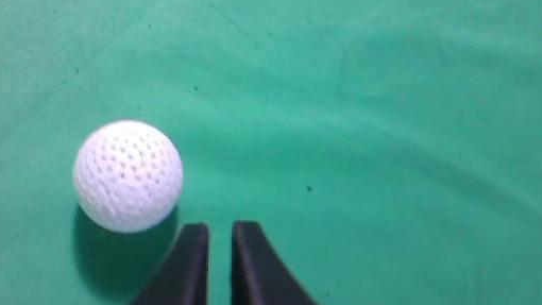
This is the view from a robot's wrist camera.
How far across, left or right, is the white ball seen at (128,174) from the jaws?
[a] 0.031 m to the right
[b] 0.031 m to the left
[b]
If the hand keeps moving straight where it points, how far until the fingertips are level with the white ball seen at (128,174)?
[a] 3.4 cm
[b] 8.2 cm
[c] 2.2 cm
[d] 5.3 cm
[d]
